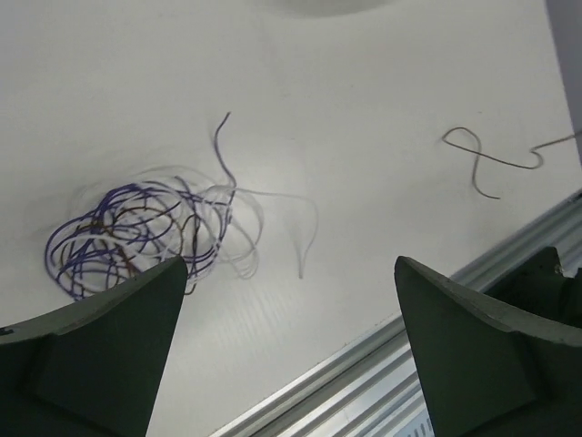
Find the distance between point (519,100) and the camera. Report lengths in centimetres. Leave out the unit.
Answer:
52.7
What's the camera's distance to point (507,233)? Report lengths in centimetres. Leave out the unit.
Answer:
51.1
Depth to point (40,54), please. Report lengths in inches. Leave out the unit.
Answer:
10.4
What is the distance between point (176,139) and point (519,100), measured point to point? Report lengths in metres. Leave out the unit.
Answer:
0.503
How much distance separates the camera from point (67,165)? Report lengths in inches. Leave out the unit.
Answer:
10.7
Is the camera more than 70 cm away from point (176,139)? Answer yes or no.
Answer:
No.
